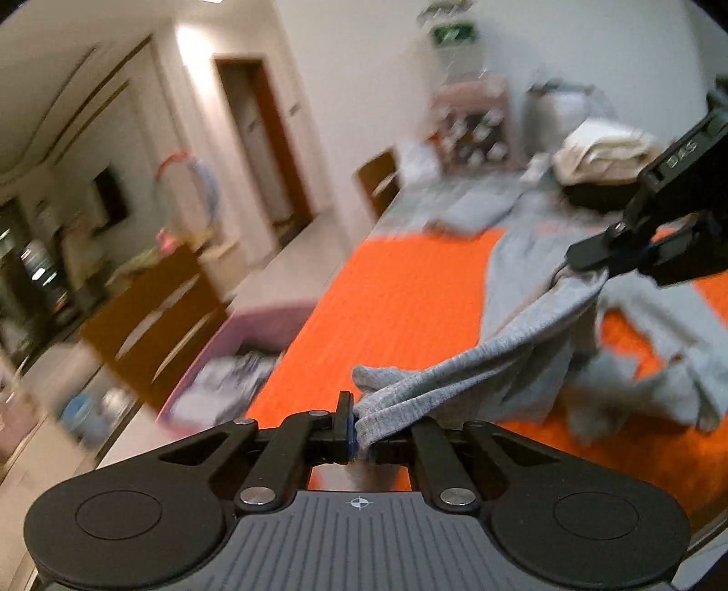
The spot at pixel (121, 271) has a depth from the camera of 3.2 meters.
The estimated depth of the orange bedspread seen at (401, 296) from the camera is 0.5 meters.
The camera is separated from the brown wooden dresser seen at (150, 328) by 0.7 meters.
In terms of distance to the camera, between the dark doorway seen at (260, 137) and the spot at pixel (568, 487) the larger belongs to the dark doorway seen at (260, 137).
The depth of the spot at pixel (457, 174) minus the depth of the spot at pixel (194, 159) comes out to -1.4 meters.
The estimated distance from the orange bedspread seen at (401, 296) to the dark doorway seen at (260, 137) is 3.7 meters.
